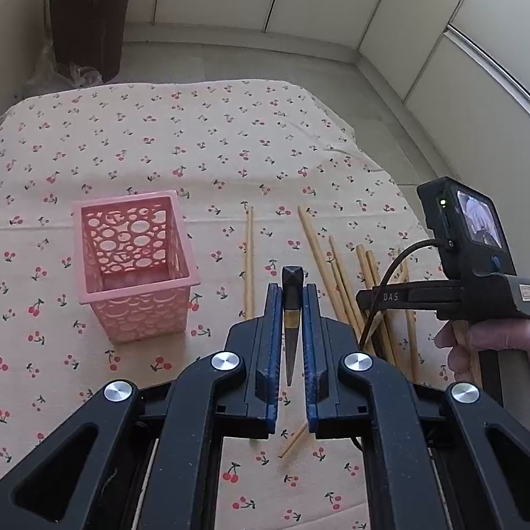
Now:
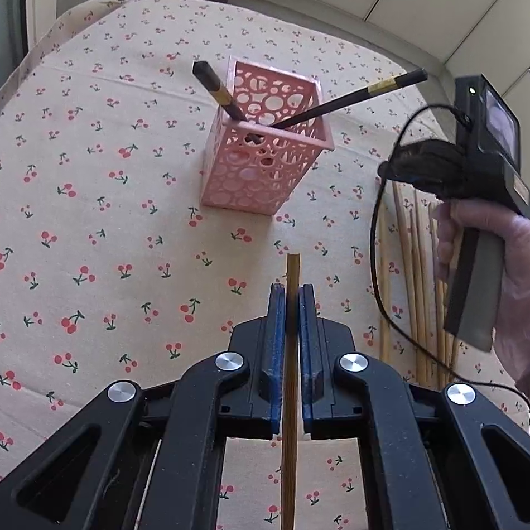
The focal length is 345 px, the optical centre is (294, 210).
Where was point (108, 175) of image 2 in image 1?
[27, 339]
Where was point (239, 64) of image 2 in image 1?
[86, 210]
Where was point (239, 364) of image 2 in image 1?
on the gripper
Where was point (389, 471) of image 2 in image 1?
on the gripper
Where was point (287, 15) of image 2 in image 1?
[184, 51]
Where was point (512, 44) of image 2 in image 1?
[421, 11]
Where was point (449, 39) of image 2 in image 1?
[355, 24]
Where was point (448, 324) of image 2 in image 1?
hidden
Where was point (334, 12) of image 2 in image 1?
[231, 33]
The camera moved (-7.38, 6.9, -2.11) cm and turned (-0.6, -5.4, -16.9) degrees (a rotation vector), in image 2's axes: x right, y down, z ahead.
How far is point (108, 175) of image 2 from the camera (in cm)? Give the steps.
Match in image 1: (27, 339)
Lens distortion: too large to triangulate
Estimated depth ≈ 25.7 cm
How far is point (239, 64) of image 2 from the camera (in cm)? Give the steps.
Match in image 1: (86, 210)
Lens distortion: too large to triangulate
Estimated depth ≈ 24.1 cm
